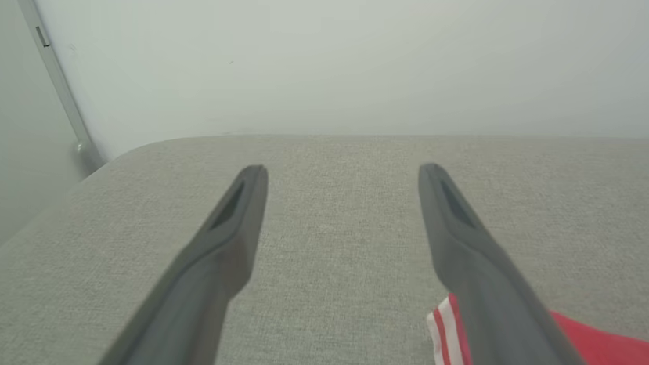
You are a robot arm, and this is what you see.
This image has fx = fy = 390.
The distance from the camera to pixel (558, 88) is 579 mm.
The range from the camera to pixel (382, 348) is 230 mm.
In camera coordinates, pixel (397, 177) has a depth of 381 mm.
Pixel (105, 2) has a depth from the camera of 662 mm.
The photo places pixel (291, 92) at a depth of 687 mm.
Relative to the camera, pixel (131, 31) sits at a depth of 685 mm.
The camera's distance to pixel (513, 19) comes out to 539 mm.
